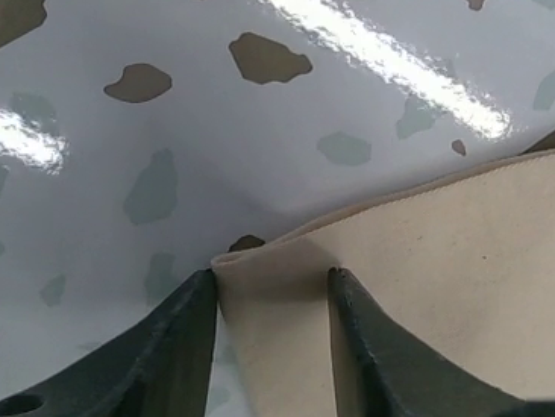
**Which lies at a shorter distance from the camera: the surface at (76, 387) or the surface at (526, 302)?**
the surface at (76, 387)

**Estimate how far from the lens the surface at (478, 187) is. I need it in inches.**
6.0in

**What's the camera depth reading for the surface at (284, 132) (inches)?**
5.6in

